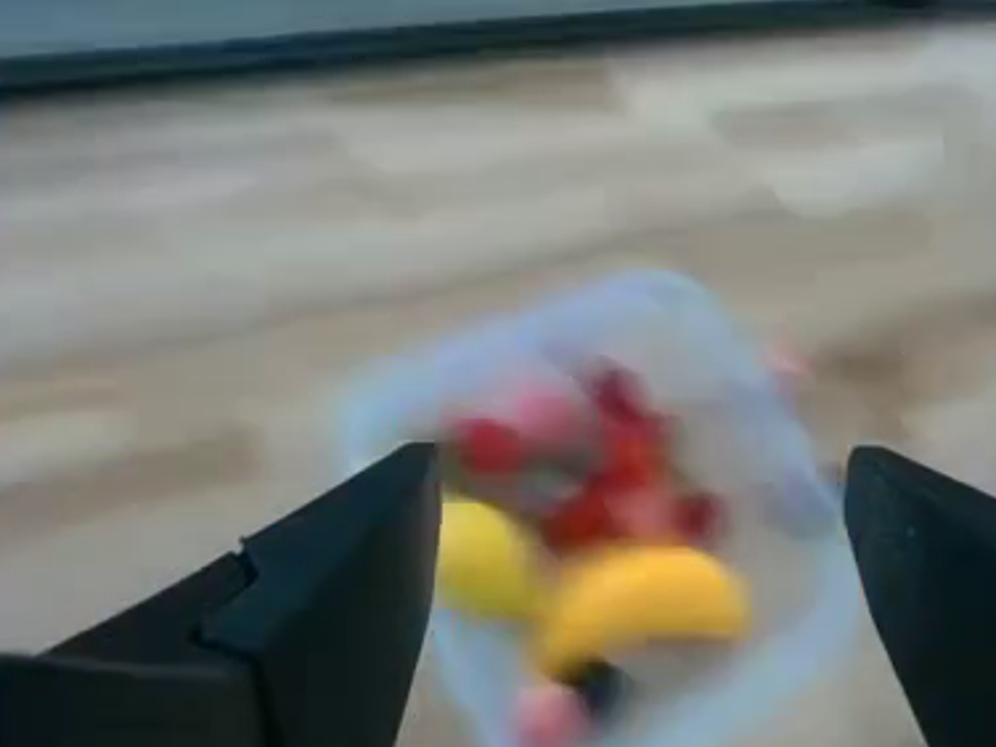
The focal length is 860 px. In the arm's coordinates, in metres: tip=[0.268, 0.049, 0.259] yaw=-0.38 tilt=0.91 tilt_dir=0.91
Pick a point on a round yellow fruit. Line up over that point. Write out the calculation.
Round yellow fruit: at (483, 560)
Spot straight below the gripper: (352, 706)
Error right in the image ≈ 0.041 m
Error up in the image ≈ 0.054 m
Image right, in the arm's axes = (cos(yaw), sin(yaw)) = (cos(-0.38), sin(-0.38)) = (0.929, -0.371)
Image up, in the arm's axes = (-sin(yaw), cos(yaw)) = (0.371, 0.929)
Move = error right × image right + error up × image up = 0.041 × (0.929, -0.371) + 0.054 × (0.371, 0.929) = (0.058, 0.035) m
New position = tip + move = (0.268, 0.049) + (0.058, 0.035) = (0.326, 0.084) m
Length of the move = √(0.058² + 0.035²) = 0.068 m
Lined up before moving (within 0.02 m)? 0.068 ≥ 0.02, so no
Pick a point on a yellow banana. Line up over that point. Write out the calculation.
Yellow banana: at (639, 602)
Spot straight below the gripper: (352, 706)
Error right in the image ≈ 0.114 m
Error up in the image ≈ 0.043 m
Image right, in the arm's axes = (cos(yaw), sin(yaw)) = (cos(-0.38), sin(-0.38)) = (0.929, -0.371)
Image up, in the arm's axes = (-sin(yaw), cos(yaw)) = (0.371, 0.929)
Move = error right × image right + error up × image up = 0.114 × (0.929, -0.371) + 0.043 × (0.371, 0.929) = (0.122, -0.002) m
New position = tip + move = (0.268, 0.049) + (0.122, -0.002) = (0.390, 0.047) m
Length of the move = √(0.122² + (-0.002)²) = 0.122 m
Lined up before moving (within 0.02 m)? 0.122 ≥ 0.02, so no
